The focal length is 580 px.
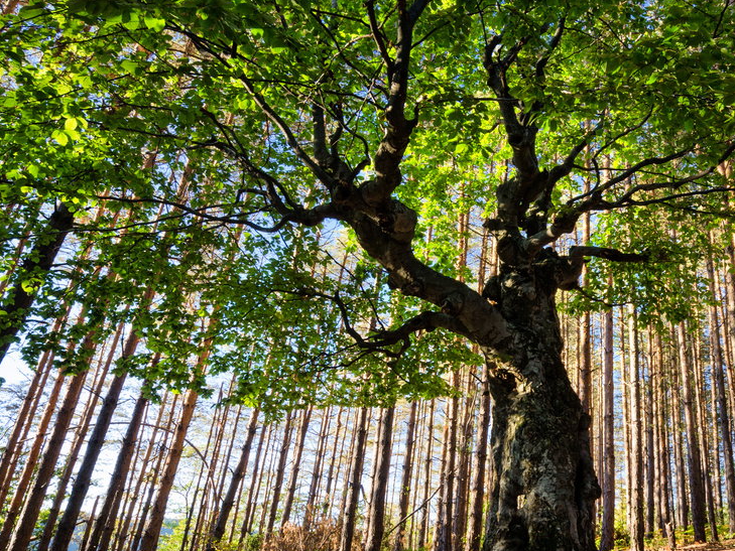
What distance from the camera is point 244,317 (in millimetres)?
8752

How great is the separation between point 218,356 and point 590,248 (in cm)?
576

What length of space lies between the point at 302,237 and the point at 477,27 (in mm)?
3991

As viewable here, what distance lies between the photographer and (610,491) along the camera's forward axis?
16.6 meters

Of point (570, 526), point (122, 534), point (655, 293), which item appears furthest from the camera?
point (122, 534)

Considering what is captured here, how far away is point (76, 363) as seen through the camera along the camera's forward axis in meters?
8.10

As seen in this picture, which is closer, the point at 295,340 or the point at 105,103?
the point at 105,103

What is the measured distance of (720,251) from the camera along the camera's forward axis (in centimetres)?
803

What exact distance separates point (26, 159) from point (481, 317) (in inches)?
202

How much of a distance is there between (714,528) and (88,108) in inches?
862

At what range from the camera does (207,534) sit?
28.8m

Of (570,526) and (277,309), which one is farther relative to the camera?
(277,309)

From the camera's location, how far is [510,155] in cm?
962

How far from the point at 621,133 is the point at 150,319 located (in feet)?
20.7

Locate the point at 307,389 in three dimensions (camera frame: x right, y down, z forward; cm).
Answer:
(-80, 173, 944)

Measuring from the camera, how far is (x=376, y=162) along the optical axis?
5.94 metres

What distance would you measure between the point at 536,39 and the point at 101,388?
23.1 meters

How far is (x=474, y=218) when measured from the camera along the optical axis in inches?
873

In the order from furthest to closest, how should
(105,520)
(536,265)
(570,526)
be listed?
(105,520)
(536,265)
(570,526)

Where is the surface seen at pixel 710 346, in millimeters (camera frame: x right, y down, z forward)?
(15073, 3135, 22893)

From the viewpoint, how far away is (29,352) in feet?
24.3

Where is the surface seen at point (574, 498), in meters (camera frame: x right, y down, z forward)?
(2.30, 2.43, 6.11)
